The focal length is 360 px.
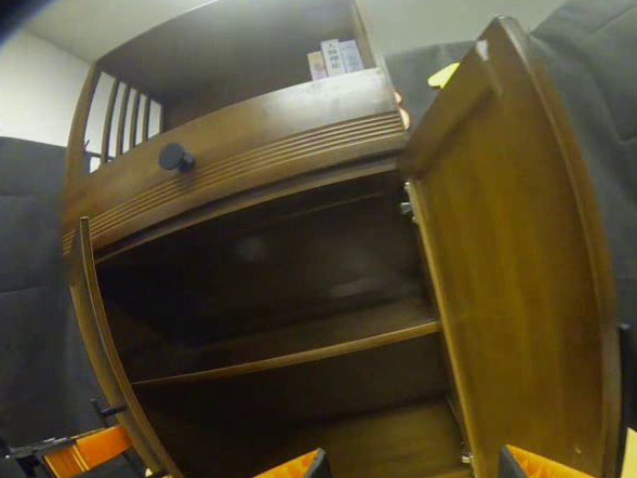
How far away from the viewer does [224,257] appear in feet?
2.593

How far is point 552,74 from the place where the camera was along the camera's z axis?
0.826 metres

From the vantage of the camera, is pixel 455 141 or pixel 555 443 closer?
pixel 555 443

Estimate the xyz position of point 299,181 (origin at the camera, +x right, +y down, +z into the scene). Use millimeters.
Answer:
(-26, -80, 422)

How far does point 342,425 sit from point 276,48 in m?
1.063

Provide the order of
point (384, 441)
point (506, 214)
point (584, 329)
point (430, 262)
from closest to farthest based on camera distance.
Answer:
point (584, 329), point (506, 214), point (430, 262), point (384, 441)

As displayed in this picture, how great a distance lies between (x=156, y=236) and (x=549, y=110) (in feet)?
1.502

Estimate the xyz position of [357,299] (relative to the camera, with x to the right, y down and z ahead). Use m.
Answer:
(0.084, 0.148, 0.742)

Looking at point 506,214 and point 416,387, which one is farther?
point 416,387

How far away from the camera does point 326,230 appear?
30.42 inches

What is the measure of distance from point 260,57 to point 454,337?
0.878m

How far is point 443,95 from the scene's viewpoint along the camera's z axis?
0.722 ft

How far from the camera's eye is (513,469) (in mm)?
87

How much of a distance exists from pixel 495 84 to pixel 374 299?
0.636 meters

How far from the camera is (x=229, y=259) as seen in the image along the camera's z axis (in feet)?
2.589

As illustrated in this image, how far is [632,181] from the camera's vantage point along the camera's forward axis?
0.569 m

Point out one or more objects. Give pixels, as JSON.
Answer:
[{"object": "shelf", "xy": [290, 344]}]

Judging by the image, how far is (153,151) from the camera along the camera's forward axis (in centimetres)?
44.8
